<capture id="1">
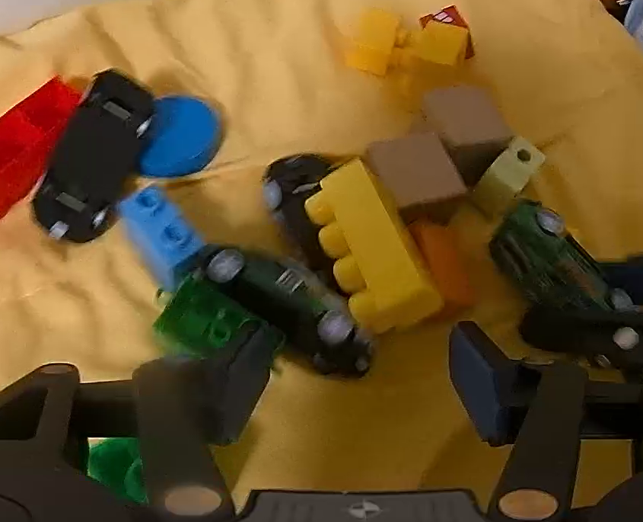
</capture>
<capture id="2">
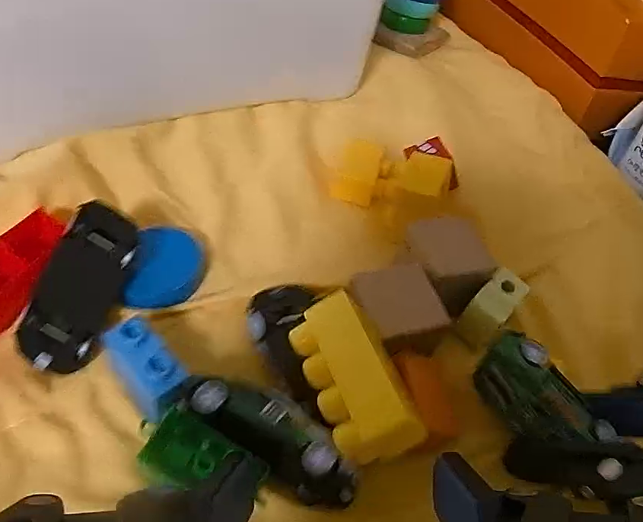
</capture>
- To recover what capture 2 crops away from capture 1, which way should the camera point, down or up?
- Down
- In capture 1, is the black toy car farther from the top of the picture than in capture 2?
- No
